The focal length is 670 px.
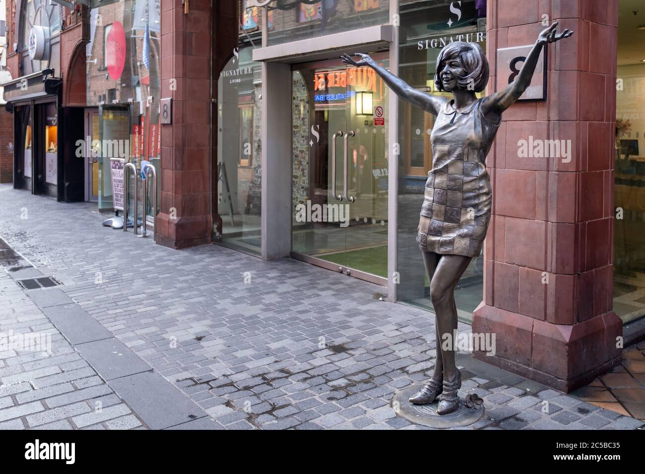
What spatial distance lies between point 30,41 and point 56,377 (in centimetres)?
1800

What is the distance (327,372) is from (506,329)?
1.41 meters

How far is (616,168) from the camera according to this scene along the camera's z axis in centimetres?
712

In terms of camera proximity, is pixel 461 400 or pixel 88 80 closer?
pixel 461 400

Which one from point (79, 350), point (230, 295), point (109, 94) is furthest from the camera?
point (109, 94)

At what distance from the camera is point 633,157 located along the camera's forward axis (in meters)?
7.54

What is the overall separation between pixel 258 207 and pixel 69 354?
4998mm

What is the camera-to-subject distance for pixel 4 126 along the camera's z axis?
86.8 ft

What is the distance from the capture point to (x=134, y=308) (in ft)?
23.2

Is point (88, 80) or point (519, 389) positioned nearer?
point (519, 389)

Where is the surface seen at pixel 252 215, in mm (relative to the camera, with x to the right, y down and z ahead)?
(-1090, -335, 10352)

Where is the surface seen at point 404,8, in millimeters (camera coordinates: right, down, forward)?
(872, -2433, 7086)

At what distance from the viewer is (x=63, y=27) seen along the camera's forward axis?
18188mm

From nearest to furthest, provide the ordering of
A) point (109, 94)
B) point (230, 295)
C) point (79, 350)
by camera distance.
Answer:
1. point (79, 350)
2. point (230, 295)
3. point (109, 94)

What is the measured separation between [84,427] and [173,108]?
24.3 feet

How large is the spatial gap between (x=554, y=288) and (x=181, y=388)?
278cm

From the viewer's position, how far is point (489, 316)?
524cm

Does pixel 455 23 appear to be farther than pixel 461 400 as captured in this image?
Yes

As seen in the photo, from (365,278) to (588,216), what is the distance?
149 inches

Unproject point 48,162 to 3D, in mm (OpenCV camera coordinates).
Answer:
(-8277, -2259, 20172)

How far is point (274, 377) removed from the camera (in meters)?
5.03

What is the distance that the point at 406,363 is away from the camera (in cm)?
531

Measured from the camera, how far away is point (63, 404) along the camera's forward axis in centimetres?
448
